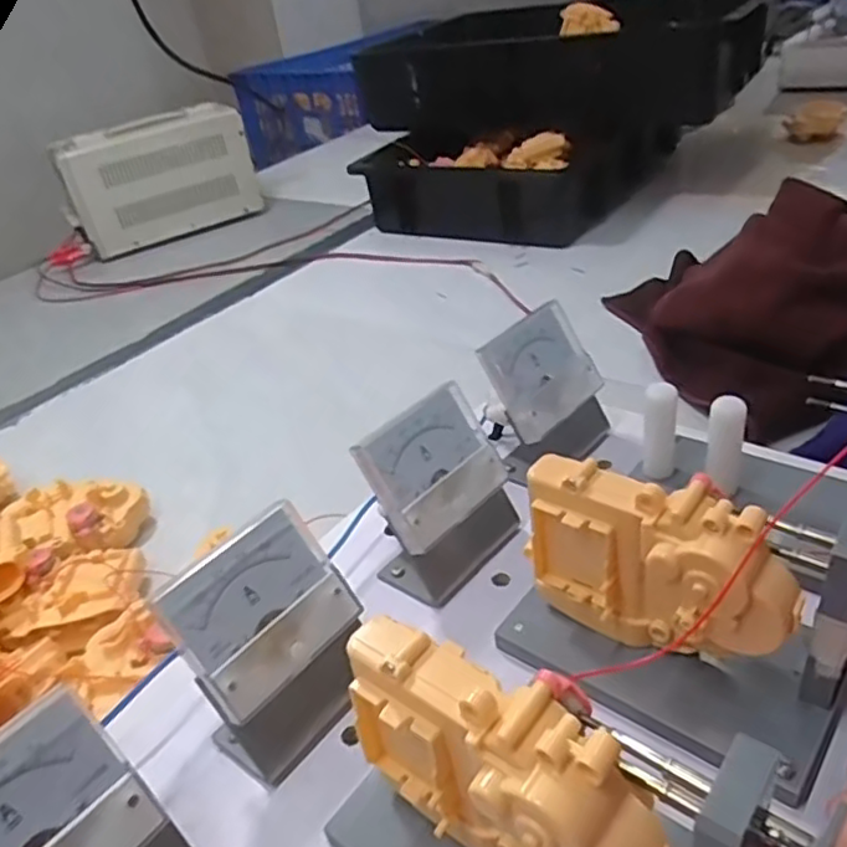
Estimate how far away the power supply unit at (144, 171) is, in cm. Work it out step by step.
Opposite edges: (68, 204), (250, 152)
Actual size ≈ 27.7 cm
Size in the image = sqrt((250 - 68)^2 + (204 - 152)^2) = 189 px
Focal length ≈ 730 px
Distance = focal length * actual size / size in the image = 730 * 27.7 / 189 = 107.0 cm
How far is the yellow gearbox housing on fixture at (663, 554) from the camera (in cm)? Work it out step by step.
Opposite edges: (526, 547), (801, 593)
Actual size ≈ 10.3 cm
Size in the image = sqrt((801 - 526)^2 + (593 - 547)^2) = 279 px
Distance = focal length * actual size / size in the image = 730 * 10.3 / 279 = 26.9 cm
